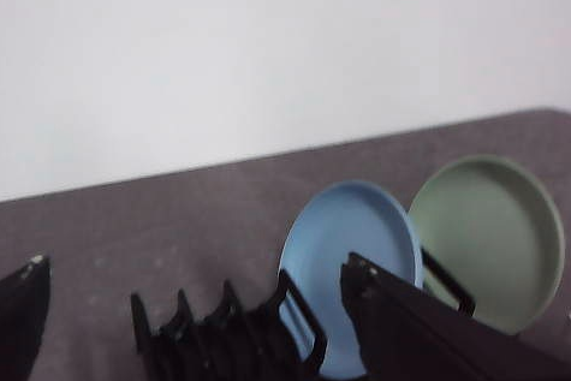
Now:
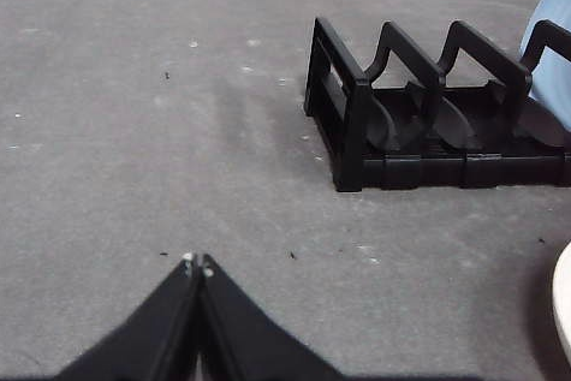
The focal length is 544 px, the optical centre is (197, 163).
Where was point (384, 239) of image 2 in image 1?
out of view
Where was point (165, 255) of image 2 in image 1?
out of view
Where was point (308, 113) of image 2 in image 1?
[138, 354]
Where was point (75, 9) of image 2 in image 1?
out of view
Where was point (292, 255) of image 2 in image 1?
out of view
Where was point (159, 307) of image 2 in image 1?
on the gripper
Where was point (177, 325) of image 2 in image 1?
on the gripper
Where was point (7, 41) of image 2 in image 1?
out of view
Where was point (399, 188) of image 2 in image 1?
out of view
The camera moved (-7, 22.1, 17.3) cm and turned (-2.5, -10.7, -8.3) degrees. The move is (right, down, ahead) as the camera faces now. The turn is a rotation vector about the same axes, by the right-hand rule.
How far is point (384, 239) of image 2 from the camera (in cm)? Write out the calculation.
Same point in image 1: out of view, so can't triangulate
Depth by eye ≈ 31.9 cm
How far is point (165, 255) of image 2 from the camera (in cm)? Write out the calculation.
Same point in image 1: out of view, so can't triangulate
Depth by eye ≈ 30.7 cm
